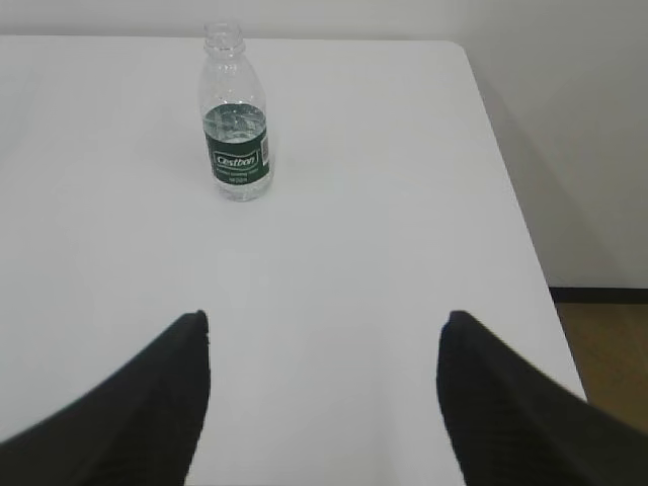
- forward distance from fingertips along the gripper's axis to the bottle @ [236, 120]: 13.1 inches
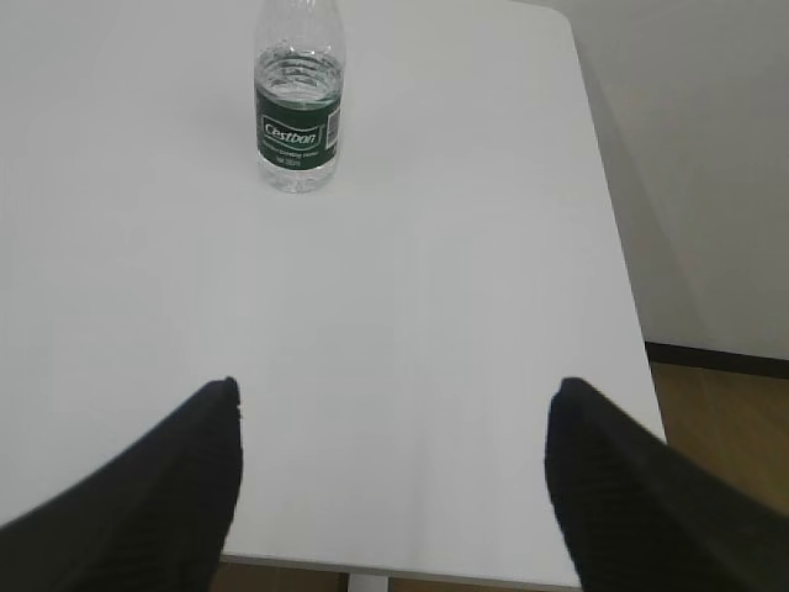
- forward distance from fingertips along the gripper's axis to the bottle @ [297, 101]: 12.3 inches
